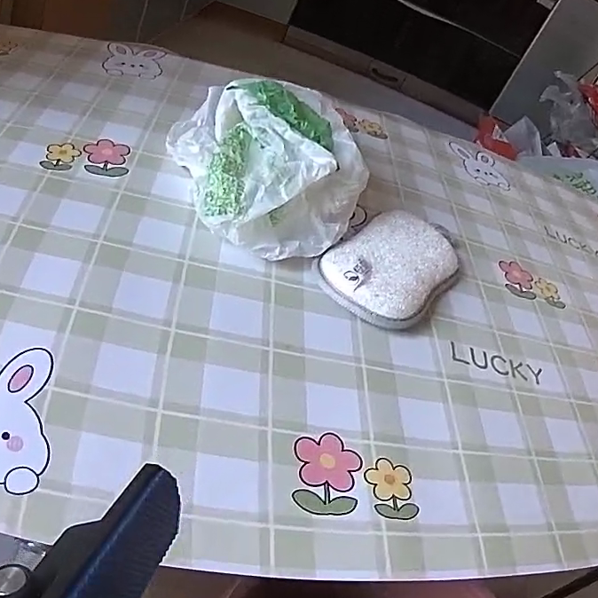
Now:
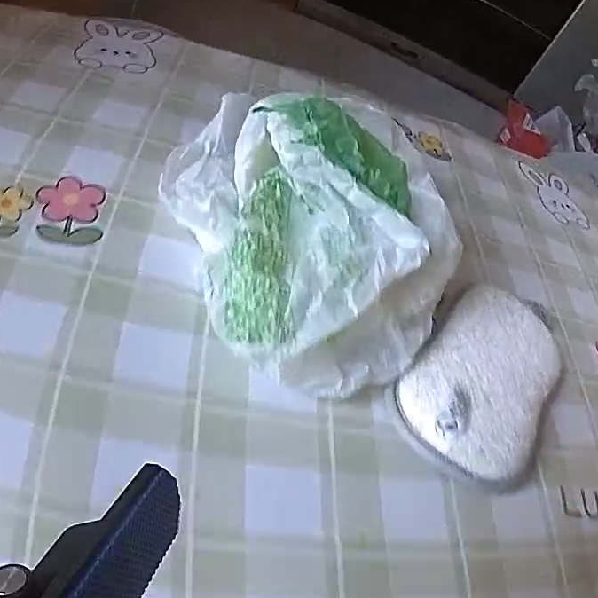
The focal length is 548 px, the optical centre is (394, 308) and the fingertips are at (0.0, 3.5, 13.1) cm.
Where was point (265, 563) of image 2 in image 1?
[220, 347]
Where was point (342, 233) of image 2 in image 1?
[279, 156]
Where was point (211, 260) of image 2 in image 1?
[198, 179]
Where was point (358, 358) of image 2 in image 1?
[293, 238]
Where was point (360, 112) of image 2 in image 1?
[300, 91]
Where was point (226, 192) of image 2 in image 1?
[210, 144]
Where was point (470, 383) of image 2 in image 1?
[374, 260]
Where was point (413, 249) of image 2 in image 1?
[324, 164]
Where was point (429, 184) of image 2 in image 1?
[347, 137]
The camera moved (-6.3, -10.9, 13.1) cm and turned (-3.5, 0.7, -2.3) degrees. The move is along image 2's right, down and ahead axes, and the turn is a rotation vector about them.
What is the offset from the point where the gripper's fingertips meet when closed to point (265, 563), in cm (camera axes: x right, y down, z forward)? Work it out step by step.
Match in image 1: (220, 347)
Lens distortion: too large to triangulate
Depth by eye ≈ 20.9 cm
Right of the camera ≈ -5.4 cm
Down from the camera ≈ 10.8 cm
Offset = (right, down, depth) - fingertips = (-5.4, 10.8, 20.9) - (0.0, 3.5, 13.1) = (-5.4, 7.3, 7.8) cm
Between the fingers? no
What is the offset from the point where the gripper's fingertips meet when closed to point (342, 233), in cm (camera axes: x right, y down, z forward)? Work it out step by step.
Match in image 1: (279, 156)
Lens distortion: too large to triangulate
Depth by eye ≈ 26.4 cm
Right of the camera = (x - centre x) × depth / focal length = (342 - 394) × 26.4 / 548 = -2.5 cm
Down from the camera = (y - centre y) × depth / focal length = (233 - 308) × 26.4 / 548 = -3.6 cm
Offset = (right, down, depth) - fingertips = (-2.5, -3.6, 26.4) - (0.0, 3.5, 13.1) = (-2.5, -7.1, 13.3) cm
Between the fingers? no
